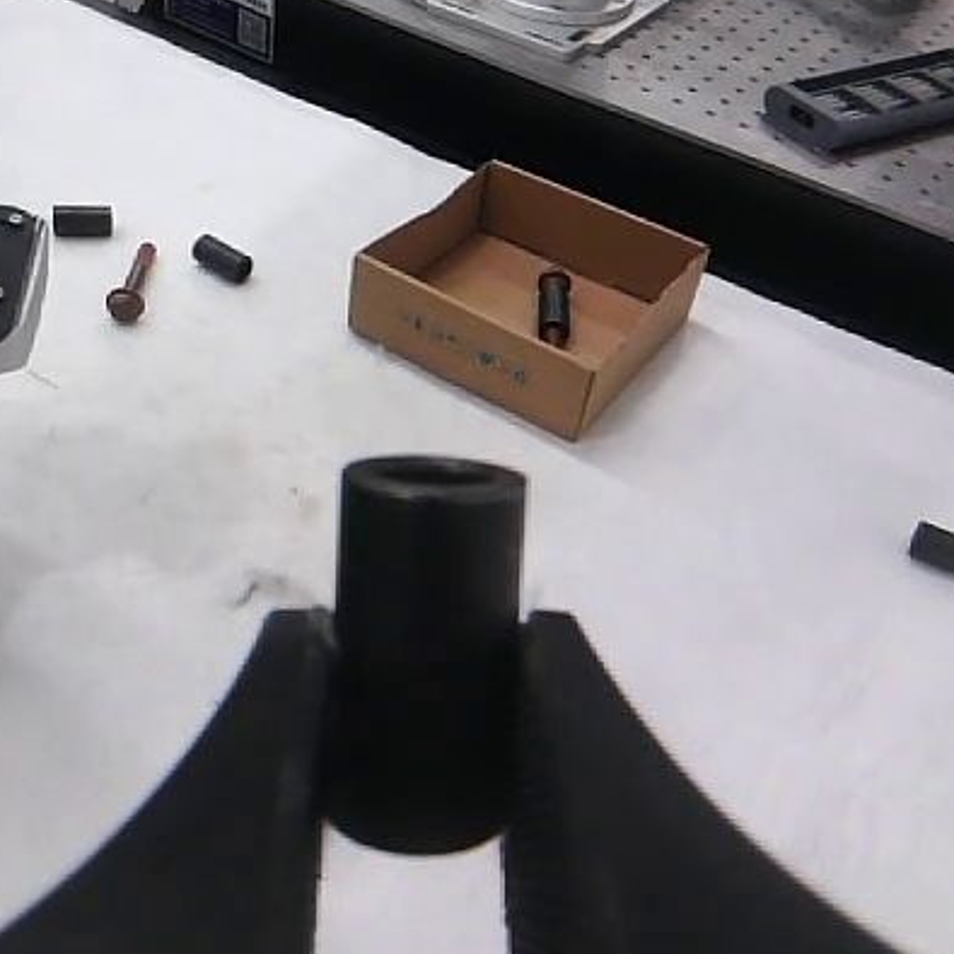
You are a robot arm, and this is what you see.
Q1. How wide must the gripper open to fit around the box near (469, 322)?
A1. Somewhere near 16.4 cm.

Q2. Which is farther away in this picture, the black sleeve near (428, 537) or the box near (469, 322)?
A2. Looks like the box.

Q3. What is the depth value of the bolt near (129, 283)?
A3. The camera is 66.3 cm from the bolt near (129, 283).

